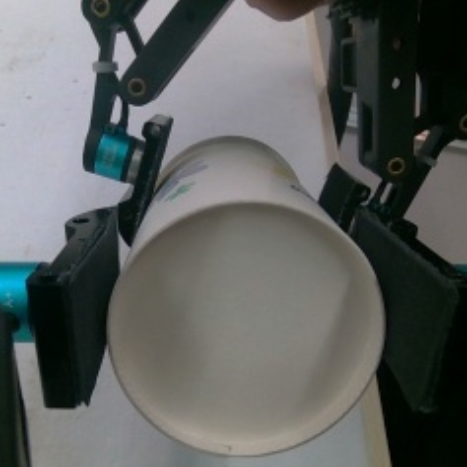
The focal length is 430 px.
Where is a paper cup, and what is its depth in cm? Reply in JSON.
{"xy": [249, 324], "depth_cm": 8.4}
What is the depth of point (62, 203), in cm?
23.6
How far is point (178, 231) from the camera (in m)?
0.079
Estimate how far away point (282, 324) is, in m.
0.084
